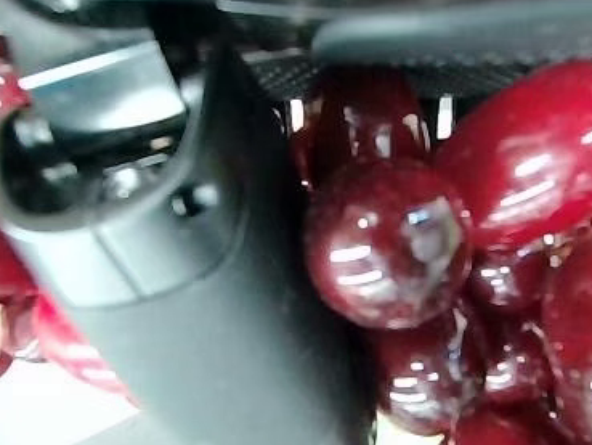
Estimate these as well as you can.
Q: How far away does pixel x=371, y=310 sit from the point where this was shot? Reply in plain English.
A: In this image, the depth of pixel x=371, y=310 is roughly 6.0 cm.
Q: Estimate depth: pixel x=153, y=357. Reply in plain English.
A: The camera sees pixel x=153, y=357 at a depth of 6.0 cm.
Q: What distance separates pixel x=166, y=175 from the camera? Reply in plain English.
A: In camera coordinates, pixel x=166, y=175 has a depth of 5.1 cm.
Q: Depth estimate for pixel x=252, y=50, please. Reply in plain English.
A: Pixel x=252, y=50 appears at a camera distance of 6.4 cm.
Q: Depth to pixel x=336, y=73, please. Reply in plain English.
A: The camera is separated from pixel x=336, y=73 by 7.4 cm.
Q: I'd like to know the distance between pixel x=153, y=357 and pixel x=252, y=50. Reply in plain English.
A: Measured in 3D, the distance from pixel x=153, y=357 to pixel x=252, y=50 is 4.1 cm.
